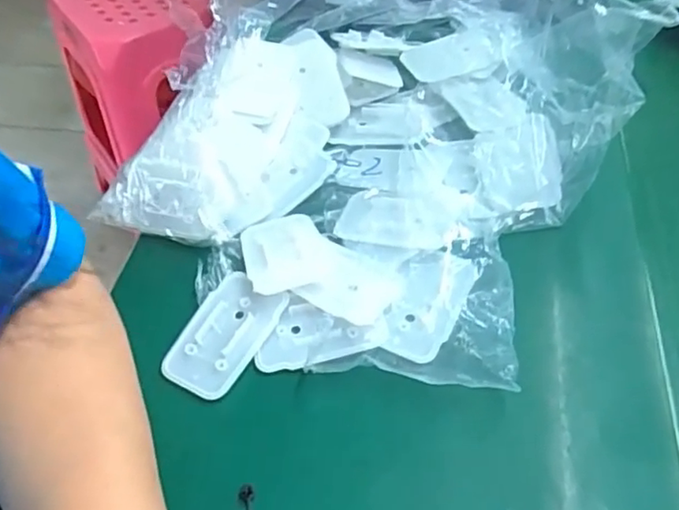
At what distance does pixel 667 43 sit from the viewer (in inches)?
18.75

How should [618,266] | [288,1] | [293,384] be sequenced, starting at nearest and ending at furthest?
1. [293,384]
2. [618,266]
3. [288,1]

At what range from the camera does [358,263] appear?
341 mm

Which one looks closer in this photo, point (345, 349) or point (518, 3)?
point (345, 349)

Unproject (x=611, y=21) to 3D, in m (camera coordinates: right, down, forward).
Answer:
(0.150, -0.128, 0.343)

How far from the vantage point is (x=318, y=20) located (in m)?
0.446

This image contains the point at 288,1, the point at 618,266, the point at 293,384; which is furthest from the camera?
the point at 288,1

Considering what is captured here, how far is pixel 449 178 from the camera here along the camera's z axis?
1.216ft

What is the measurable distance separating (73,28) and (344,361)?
0.918 meters

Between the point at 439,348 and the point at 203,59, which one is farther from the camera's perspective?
the point at 203,59

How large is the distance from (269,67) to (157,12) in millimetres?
705

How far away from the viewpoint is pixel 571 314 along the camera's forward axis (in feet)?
1.066

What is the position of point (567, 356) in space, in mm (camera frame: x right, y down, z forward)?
(113, 50, 310)

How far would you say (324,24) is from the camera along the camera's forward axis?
452 millimetres

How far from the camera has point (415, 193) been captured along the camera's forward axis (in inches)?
14.63

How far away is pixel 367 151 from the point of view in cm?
41.0

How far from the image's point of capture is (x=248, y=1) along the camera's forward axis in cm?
41.6

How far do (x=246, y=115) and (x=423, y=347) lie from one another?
19.2 cm

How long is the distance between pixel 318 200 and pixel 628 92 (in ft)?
0.601

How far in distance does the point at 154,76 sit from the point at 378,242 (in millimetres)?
730

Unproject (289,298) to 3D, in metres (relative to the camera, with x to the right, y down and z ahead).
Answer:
(-0.027, 0.023, 0.331)

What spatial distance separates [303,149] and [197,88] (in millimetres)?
75
